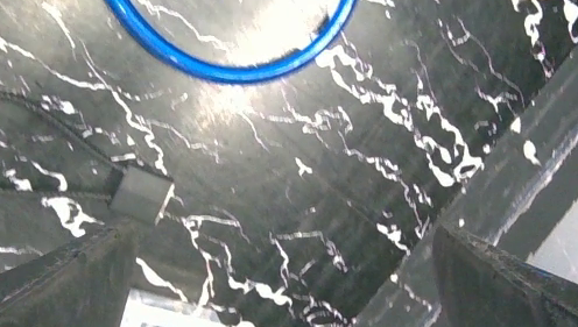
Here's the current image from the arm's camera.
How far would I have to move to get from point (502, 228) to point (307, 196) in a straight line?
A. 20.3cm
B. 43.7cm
A
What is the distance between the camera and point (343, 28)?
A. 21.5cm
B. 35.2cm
B
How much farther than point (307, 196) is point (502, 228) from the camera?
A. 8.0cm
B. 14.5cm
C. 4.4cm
A
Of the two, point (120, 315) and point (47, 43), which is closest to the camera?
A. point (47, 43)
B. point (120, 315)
B
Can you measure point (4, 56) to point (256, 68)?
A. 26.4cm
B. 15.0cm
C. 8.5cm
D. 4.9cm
B
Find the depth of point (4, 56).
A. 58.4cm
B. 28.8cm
B
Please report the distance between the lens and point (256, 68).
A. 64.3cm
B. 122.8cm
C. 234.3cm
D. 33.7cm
D
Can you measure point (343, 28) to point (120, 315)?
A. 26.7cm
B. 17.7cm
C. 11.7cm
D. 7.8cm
A
